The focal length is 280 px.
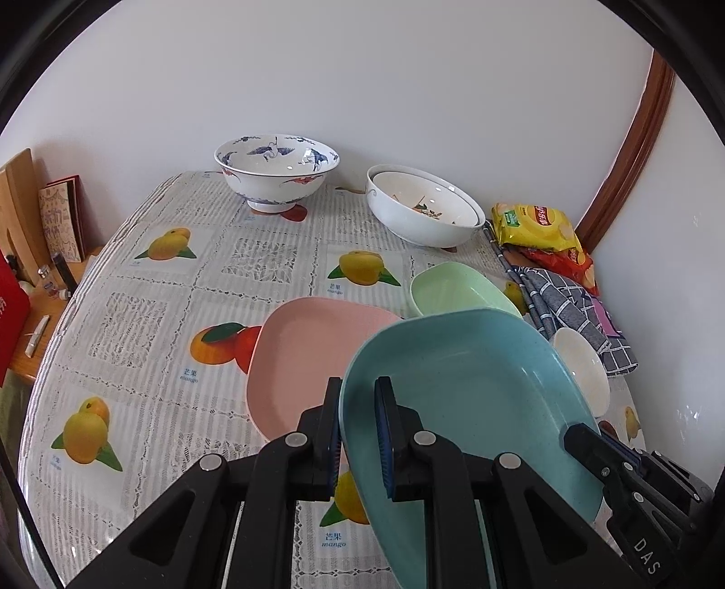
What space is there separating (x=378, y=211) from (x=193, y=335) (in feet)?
0.914

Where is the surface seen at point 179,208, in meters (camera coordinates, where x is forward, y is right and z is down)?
(0.329, -0.265, -0.159)

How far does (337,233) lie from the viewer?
0.371m

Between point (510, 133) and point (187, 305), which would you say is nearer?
point (187, 305)

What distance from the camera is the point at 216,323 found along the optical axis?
0.237 meters

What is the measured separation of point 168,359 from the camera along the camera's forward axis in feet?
0.661

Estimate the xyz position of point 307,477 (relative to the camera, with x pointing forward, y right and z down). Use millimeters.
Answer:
(67, -14, 45)

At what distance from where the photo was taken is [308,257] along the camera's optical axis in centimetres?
32.0

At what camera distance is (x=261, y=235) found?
1.081 feet

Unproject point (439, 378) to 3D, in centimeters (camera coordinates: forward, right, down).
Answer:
(14.2, 4.4, 3.3)

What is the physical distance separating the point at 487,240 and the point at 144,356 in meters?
0.563

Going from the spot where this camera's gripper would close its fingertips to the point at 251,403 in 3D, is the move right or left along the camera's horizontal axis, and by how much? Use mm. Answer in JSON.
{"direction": "left", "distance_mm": 74}

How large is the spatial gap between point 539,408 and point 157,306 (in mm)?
332

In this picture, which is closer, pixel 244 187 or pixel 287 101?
pixel 244 187

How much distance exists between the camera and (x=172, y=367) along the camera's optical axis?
19.9 cm

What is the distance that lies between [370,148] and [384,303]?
31.1 centimetres

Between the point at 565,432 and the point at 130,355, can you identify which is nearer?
the point at 565,432

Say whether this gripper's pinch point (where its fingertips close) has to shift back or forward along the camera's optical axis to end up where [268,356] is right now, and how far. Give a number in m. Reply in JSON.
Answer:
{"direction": "forward", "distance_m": 0.083}

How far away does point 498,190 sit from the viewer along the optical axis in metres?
0.503

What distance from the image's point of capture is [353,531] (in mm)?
157

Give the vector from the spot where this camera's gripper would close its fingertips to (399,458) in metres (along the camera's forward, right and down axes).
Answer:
(-0.059, 0.012, 0.006)

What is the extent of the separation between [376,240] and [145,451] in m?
0.365

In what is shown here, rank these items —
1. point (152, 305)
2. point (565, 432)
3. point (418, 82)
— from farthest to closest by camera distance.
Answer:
point (418, 82) > point (152, 305) > point (565, 432)

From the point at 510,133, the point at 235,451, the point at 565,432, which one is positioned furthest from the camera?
the point at 510,133

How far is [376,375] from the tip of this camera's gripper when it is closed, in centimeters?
1.1

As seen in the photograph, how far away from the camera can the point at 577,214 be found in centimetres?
53.8

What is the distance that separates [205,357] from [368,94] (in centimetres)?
45.4
